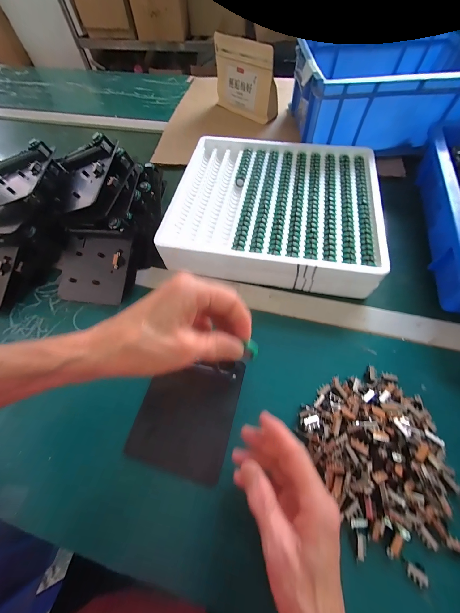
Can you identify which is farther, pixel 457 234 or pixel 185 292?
pixel 457 234

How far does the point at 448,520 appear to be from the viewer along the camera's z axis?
21.7cm

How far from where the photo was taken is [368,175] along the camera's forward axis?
1.288 ft

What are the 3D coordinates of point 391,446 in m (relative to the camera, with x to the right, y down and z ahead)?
(0.157, 0.136, 0.227)

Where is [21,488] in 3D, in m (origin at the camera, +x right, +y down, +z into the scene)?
(-0.225, 0.197, 0.253)

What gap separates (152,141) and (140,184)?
0.896 feet

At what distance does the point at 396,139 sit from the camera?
463mm

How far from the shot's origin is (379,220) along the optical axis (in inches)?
13.31

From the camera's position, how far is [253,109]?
1.881 ft

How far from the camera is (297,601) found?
0.150m

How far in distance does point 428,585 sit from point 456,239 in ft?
1.181

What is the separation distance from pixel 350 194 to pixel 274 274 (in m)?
0.194

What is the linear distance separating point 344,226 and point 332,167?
0.481 ft

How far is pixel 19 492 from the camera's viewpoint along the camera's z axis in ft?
0.829

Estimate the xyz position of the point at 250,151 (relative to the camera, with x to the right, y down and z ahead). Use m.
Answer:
(0.039, -0.296, 0.447)

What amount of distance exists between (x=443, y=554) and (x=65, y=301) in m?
0.520

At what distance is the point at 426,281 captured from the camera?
1.198 feet

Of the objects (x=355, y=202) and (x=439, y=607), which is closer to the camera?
(x=439, y=607)

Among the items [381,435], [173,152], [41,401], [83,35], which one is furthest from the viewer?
[83,35]

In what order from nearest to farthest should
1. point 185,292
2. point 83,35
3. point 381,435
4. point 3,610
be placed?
point 185,292
point 381,435
point 3,610
point 83,35

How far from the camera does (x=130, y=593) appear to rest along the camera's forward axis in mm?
345

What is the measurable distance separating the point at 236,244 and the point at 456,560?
391mm

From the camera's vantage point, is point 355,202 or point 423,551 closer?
point 423,551
